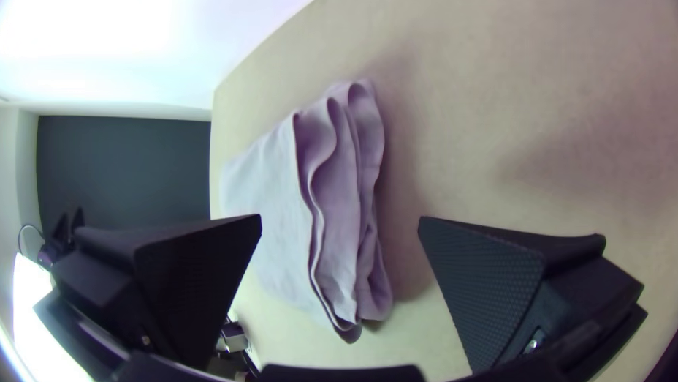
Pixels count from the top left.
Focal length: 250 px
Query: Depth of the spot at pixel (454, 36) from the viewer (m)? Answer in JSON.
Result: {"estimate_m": 0.118}
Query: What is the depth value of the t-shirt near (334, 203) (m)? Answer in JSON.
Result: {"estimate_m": 0.162}
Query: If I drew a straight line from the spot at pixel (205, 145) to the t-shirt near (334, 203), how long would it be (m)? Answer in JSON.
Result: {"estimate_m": 1.690}
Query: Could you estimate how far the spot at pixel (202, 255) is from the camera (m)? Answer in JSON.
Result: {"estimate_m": 0.066}
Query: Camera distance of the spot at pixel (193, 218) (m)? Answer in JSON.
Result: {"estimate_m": 1.555}
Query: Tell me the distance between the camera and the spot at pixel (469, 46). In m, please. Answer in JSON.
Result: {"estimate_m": 0.112}
